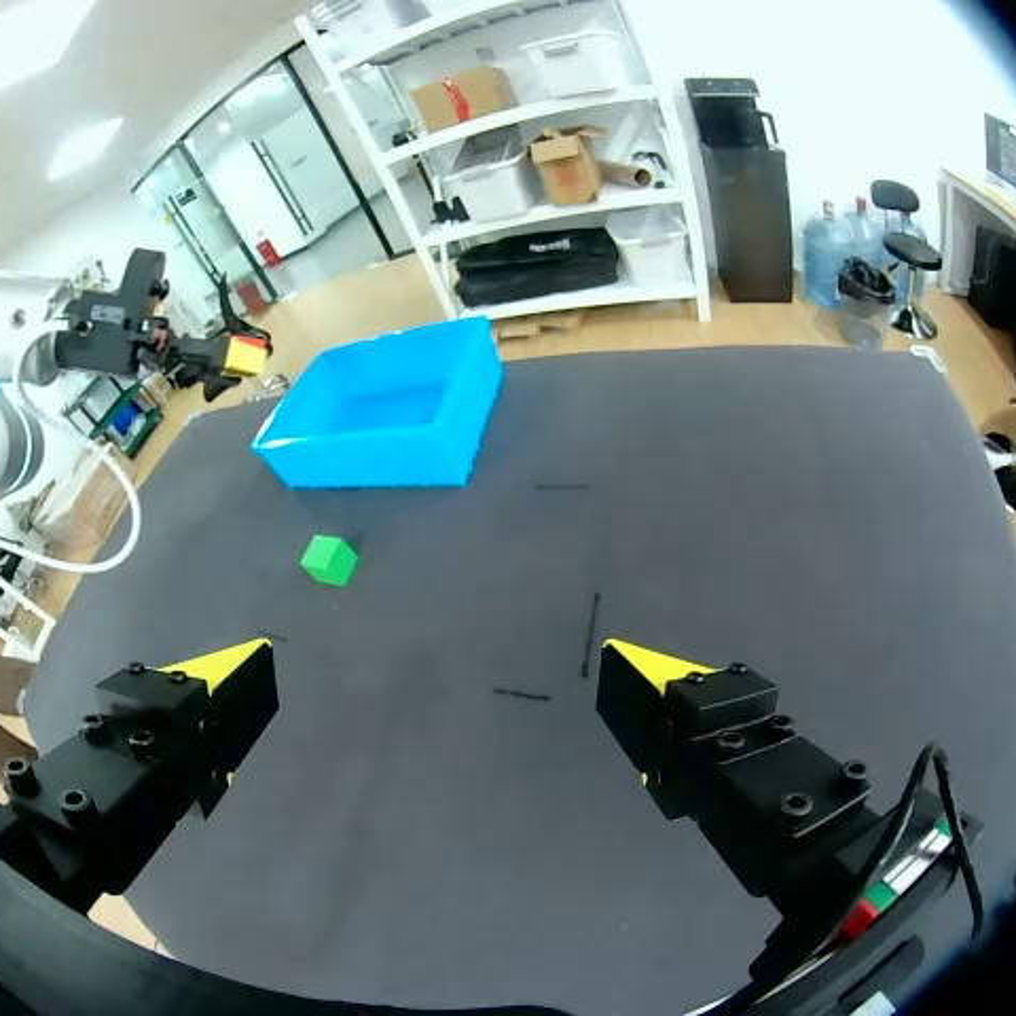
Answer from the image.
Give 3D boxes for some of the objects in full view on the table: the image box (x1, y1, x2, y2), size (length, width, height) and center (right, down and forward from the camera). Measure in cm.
green cube: [301, 533, 358, 586], [3.6, 3.5, 2.7], [-14.3, 4.8, 35.0] cm

